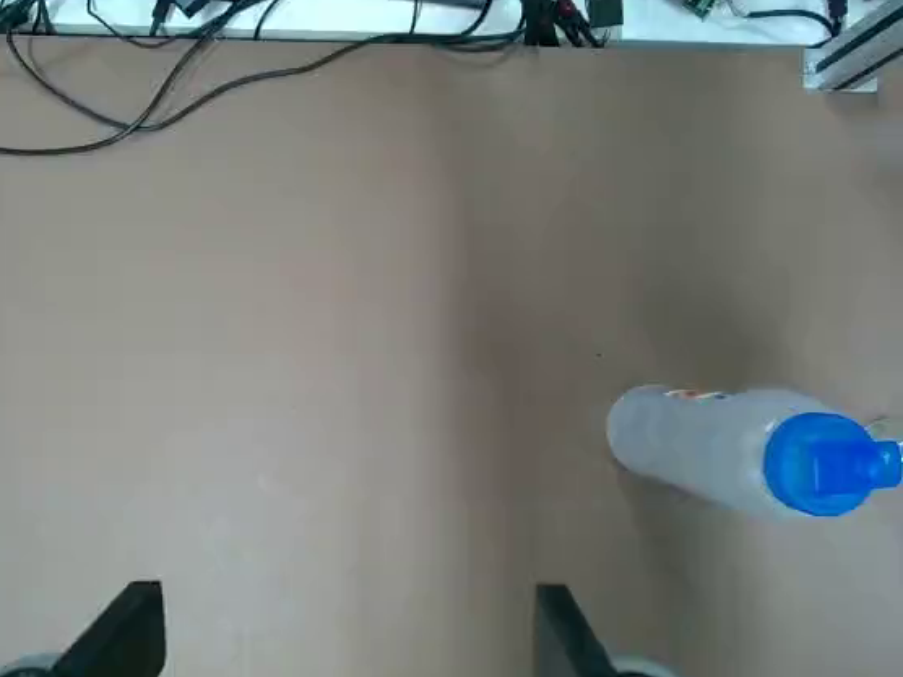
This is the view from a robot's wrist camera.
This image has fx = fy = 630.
The separation between the fingertips and the blue cap measures 35.0 cm.
